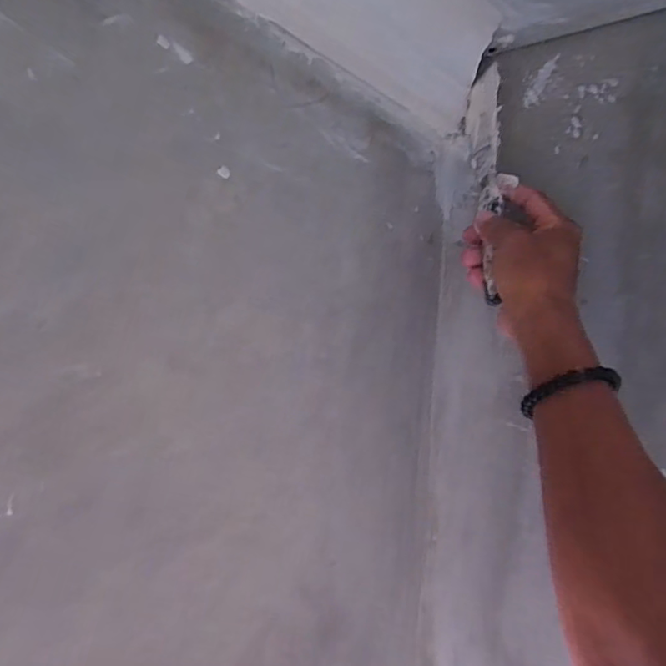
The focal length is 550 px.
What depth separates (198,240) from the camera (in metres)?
0.30

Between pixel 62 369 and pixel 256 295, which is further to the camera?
pixel 256 295

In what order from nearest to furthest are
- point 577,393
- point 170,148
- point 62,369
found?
point 62,369
point 170,148
point 577,393

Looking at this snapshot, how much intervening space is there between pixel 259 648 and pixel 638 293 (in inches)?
14.85

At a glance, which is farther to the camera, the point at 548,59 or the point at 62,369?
the point at 548,59

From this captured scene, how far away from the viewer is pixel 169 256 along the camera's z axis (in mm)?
289

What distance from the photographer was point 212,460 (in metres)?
0.32

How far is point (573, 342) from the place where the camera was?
355 mm

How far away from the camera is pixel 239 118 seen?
324 millimetres

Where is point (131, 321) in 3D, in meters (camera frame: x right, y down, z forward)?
(-0.101, -0.006, 0.275)

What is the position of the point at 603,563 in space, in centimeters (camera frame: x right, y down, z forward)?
(13.8, 11.8, 27.8)

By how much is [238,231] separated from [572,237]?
0.24 metres

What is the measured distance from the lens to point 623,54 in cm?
43.9

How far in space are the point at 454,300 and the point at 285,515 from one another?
25.8cm

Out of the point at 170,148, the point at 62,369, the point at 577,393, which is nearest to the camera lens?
the point at 62,369

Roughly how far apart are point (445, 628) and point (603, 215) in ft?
1.31

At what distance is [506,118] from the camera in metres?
0.50

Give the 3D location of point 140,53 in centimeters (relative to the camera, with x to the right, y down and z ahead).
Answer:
(-9.6, -13.9, 27.2)

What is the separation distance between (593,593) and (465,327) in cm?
27.4

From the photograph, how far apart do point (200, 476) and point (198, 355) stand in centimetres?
7.1

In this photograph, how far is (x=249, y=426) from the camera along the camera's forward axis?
344mm

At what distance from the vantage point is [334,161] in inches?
15.63

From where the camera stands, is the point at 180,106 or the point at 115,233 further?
the point at 180,106
